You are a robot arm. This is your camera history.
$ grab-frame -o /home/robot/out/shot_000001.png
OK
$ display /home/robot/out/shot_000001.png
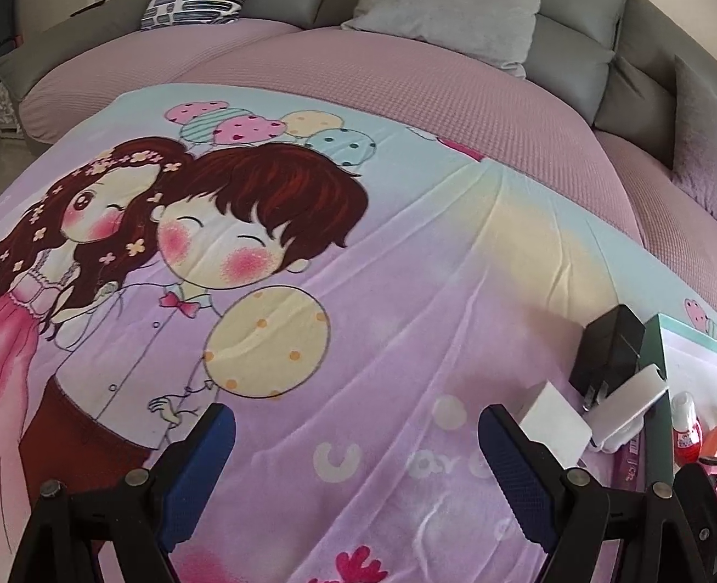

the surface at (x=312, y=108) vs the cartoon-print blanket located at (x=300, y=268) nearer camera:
the cartoon-print blanket located at (x=300, y=268)
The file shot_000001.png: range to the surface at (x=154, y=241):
18.9cm
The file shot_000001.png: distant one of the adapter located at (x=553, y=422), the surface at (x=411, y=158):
the surface at (x=411, y=158)
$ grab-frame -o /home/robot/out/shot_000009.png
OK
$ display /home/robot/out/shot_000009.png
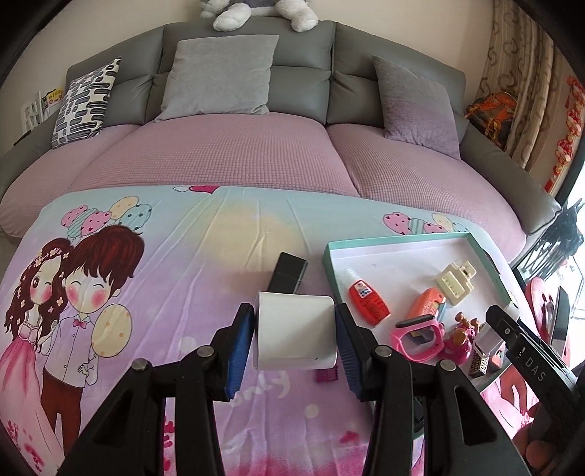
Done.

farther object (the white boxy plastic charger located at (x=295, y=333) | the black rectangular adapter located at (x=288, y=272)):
the black rectangular adapter
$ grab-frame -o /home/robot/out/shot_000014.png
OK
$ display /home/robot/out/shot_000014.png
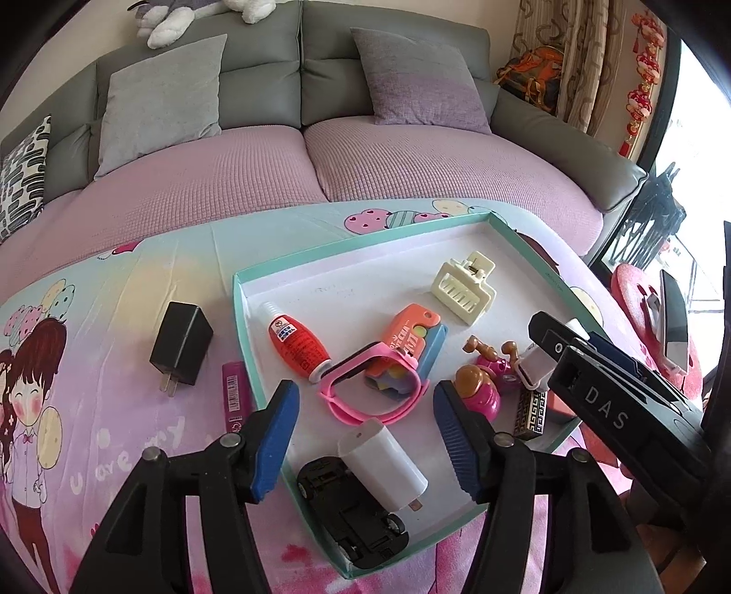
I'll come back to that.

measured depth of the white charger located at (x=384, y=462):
11.9cm
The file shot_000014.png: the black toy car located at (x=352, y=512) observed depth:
12.1cm
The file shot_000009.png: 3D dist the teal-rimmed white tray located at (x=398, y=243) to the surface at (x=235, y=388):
28.1cm
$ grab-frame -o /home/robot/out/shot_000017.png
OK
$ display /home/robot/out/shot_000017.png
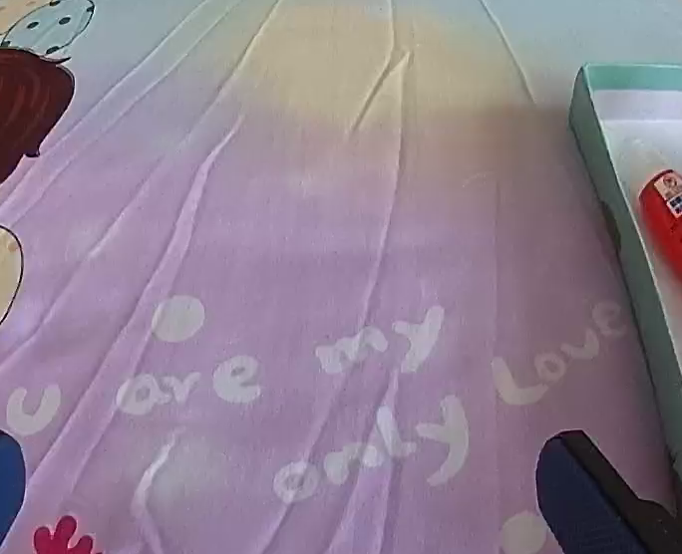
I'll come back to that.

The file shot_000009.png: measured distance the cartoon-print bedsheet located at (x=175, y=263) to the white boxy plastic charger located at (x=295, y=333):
19.6cm
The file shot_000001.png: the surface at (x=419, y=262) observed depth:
20.4cm
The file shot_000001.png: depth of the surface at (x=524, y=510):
6.9cm
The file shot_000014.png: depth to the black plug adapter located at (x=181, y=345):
16.3cm
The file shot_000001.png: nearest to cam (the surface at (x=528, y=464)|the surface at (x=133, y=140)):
the surface at (x=528, y=464)
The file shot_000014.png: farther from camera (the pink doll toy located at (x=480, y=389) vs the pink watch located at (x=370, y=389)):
the pink watch
